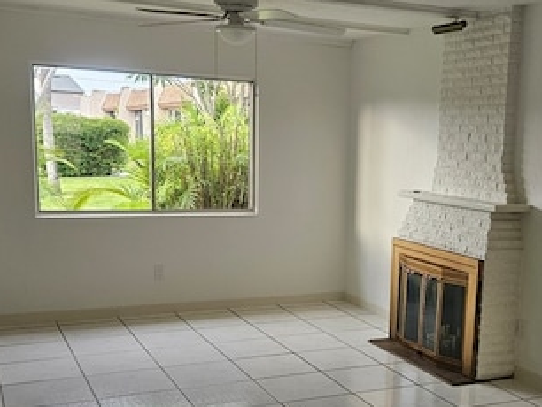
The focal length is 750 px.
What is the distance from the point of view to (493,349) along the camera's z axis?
4.68 metres

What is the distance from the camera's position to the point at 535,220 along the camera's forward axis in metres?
4.55

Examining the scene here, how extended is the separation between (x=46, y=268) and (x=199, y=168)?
152 centimetres

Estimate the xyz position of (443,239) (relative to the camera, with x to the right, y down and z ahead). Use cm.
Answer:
(119, 25, 506)

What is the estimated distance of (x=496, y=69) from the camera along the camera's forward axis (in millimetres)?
4796

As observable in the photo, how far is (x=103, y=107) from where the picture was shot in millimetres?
6455

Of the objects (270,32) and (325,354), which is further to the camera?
(270,32)

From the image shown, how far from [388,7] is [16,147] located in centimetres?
308

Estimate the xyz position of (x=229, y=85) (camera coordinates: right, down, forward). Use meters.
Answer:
(-0.35, -1.03, 6.82)

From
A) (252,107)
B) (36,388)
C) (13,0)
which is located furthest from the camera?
(252,107)

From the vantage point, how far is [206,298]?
6767mm

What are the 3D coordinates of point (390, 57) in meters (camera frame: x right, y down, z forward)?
(1.01, -1.23, 6.32)

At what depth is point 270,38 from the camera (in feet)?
22.0

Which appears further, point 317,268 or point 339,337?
point 317,268

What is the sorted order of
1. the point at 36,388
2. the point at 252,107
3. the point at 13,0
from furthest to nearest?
1. the point at 252,107
2. the point at 13,0
3. the point at 36,388

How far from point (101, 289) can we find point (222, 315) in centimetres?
101

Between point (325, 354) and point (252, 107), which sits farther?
point (252, 107)

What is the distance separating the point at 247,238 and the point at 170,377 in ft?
7.28

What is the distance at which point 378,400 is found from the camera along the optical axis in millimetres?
4329

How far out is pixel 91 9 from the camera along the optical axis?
5.89 meters

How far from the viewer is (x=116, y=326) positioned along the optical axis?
20.2ft

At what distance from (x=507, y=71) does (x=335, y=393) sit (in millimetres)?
2310

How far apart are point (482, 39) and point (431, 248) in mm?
1453
